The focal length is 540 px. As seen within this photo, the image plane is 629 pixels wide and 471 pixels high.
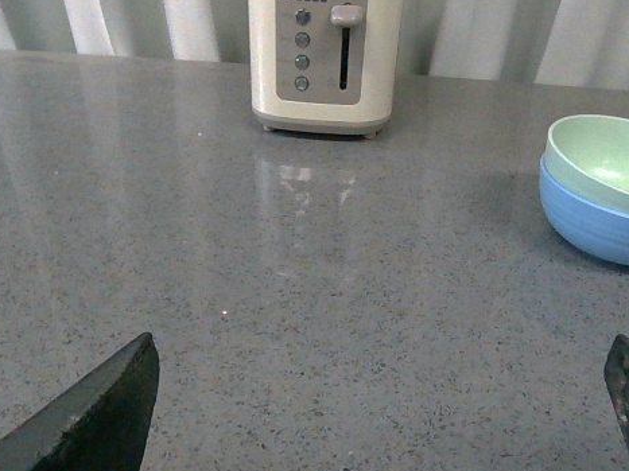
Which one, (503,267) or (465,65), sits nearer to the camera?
(503,267)

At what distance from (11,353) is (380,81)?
39.3cm

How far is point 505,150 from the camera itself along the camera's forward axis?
573 mm

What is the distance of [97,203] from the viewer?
45.3 cm

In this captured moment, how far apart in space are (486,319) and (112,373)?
0.286m

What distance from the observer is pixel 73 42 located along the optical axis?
86.9cm

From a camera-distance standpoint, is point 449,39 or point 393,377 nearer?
point 393,377

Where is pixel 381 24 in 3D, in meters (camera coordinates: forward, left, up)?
(0.497, -0.063, 0.195)

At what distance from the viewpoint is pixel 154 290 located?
0.354m

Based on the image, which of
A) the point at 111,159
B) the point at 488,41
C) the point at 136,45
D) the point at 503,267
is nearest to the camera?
the point at 503,267

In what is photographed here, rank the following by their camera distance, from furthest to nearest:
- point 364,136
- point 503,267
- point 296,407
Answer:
1. point 364,136
2. point 503,267
3. point 296,407

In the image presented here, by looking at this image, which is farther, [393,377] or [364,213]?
[364,213]

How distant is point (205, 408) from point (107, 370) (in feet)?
0.647

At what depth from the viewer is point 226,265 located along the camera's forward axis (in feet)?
1.241

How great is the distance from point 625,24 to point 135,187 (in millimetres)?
692

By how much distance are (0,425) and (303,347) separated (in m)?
0.156

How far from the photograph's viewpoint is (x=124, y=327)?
0.321 m

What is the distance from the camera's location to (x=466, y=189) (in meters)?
0.490

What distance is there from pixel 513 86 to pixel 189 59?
0.500 m

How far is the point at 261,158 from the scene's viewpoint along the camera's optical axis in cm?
54.2

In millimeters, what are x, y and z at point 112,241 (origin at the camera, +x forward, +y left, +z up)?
(404, 151, -5)

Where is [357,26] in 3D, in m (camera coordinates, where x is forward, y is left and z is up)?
(0.494, -0.040, 0.192)

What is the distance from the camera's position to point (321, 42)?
50.8cm
